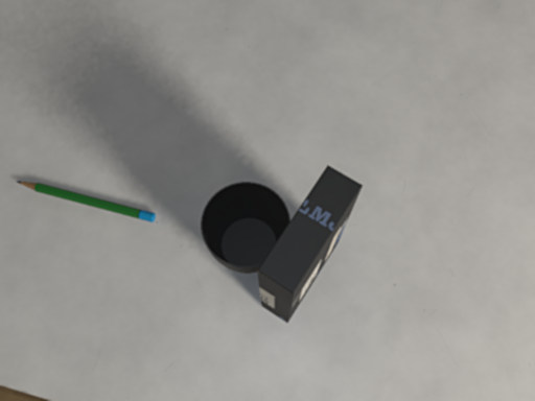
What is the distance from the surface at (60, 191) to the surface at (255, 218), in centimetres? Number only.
18.9
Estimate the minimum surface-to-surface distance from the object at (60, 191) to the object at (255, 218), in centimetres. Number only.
6.4
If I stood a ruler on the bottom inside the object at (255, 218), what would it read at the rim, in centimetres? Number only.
6.4
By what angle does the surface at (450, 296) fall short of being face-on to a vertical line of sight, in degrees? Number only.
0
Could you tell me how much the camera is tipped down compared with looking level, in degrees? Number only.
70
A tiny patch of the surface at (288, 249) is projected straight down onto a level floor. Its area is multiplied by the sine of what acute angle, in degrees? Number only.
90
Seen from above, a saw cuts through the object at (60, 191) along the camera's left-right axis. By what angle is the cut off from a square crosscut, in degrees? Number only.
73
